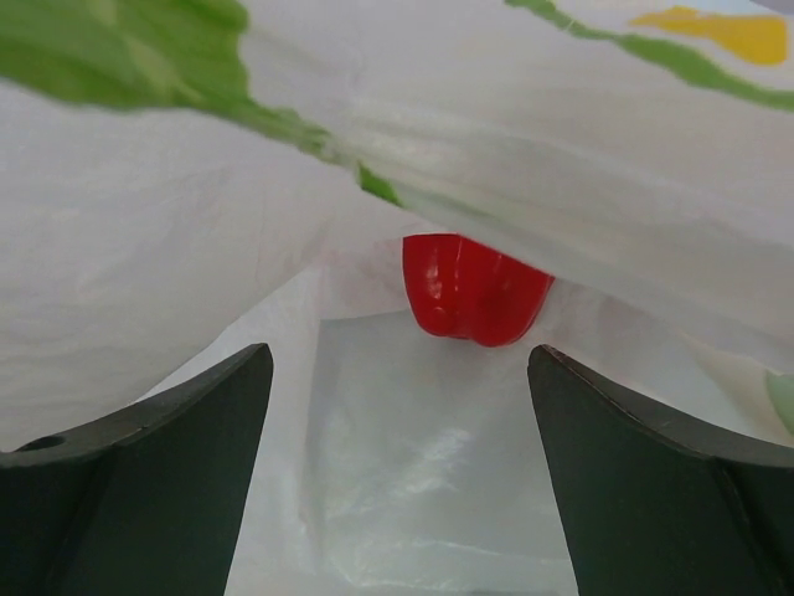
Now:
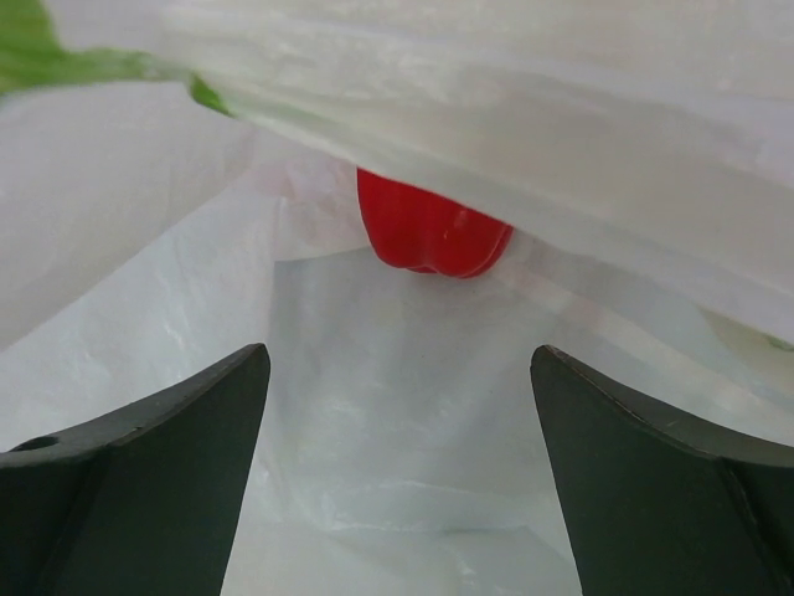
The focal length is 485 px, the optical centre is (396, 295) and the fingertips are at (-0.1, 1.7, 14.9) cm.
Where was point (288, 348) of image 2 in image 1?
[328, 406]
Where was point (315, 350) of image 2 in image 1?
[354, 410]
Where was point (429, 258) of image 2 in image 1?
[462, 325]
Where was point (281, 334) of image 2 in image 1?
[322, 393]
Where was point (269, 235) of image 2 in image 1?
[313, 296]
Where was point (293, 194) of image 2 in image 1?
[336, 259]
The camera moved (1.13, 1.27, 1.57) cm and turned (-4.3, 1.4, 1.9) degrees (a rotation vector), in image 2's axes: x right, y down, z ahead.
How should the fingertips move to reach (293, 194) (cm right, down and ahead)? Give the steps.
Same point in image 1: (336, 259)
Lens distortion: small
Corrected for the turn = (336, 259) rotated by (4.3, -1.4, -1.9) degrees = (322, 224)
Parallax in y = 224 − 194 = 30 px
Pixels from centre = 224 − 295 = -71 px
Depth = (focal length × move down − pixels from centre × move ahead) ÷ parallax = (485 × 1.27 − (-71) × 1.57) ÷ 30 = (615.95 − (-111.47)) ÷ 30 = 727.42 ÷ 30 = 24.2 cm
Right of the camera = (x − centre x) × depth ÷ focal length = (293 − 396) × 24.2 ÷ 485 = -5.1 cm
Down from the camera = (y − centre y) × depth ÷ focal length = (194 − 295) × 24.2 ÷ 485 = -5.0 cm
From the fingertips = (right, down, depth) − fingertips = (-5.1, -5.0, 24.2) − (-0.1, 1.7, 14.9) = (-5.0, -6.7, 9.3) cm
Is that point where the fingertips would close? no
